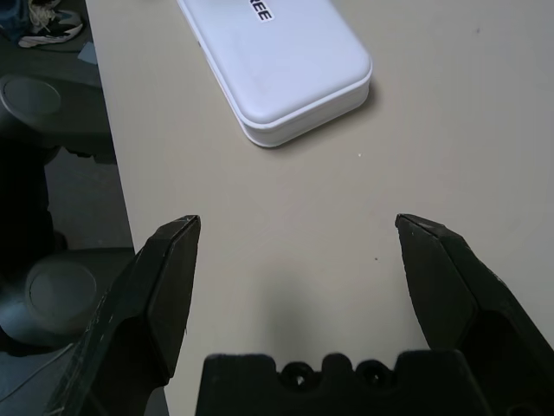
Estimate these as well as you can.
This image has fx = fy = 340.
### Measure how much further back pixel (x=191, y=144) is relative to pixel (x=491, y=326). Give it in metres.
It's 0.147m deeper.

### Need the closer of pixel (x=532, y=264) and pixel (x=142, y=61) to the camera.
Pretty sure it's pixel (x=532, y=264).

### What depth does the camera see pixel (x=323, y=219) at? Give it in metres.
Around 0.198m.

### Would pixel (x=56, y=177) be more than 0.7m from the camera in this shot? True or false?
True

